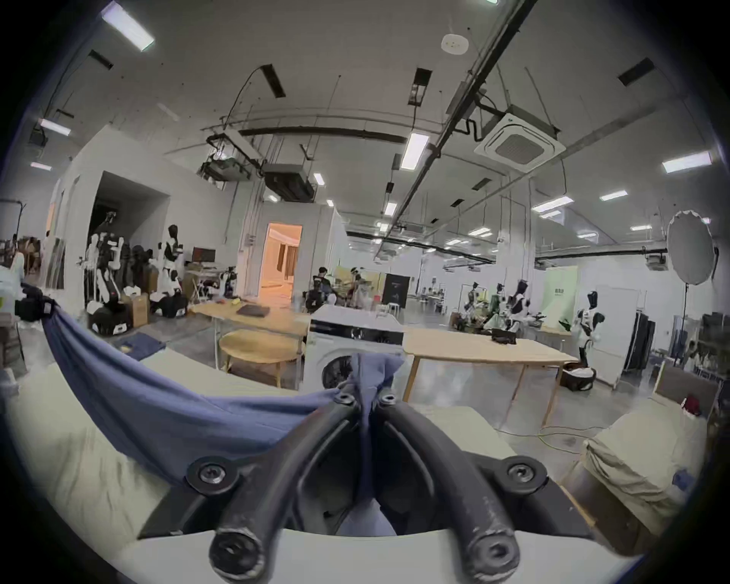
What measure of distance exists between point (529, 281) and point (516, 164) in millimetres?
3950

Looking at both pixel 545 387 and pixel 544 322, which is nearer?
pixel 545 387

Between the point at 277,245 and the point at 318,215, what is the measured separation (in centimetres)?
156.4

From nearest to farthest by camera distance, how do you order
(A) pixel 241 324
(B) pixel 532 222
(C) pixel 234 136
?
1. (A) pixel 241 324
2. (C) pixel 234 136
3. (B) pixel 532 222

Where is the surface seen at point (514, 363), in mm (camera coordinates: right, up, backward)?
(1066, -508, -1252)

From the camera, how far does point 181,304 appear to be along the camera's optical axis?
276.9cm

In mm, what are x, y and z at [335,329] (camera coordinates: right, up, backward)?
(-171, -215, -1252)

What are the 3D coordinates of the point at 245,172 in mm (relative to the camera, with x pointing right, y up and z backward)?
(-3082, 3102, -4464)

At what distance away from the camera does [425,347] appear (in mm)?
1363

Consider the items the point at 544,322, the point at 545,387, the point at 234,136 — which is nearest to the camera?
the point at 545,387

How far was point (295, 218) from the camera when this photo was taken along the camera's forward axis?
5.862 meters

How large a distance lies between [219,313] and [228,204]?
5350 mm

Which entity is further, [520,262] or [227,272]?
[520,262]

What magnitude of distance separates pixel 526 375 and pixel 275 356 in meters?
3.694

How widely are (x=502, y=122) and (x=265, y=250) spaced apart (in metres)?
6.290

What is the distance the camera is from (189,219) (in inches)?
150.57

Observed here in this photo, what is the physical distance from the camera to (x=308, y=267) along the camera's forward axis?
5.989 meters

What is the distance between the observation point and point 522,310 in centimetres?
324.5

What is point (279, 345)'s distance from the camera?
1.739m

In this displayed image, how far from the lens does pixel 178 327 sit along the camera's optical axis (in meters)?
2.410

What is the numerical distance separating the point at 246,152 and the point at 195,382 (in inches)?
179.22

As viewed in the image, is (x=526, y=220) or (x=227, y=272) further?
(x=526, y=220)

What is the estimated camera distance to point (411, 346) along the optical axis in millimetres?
1352
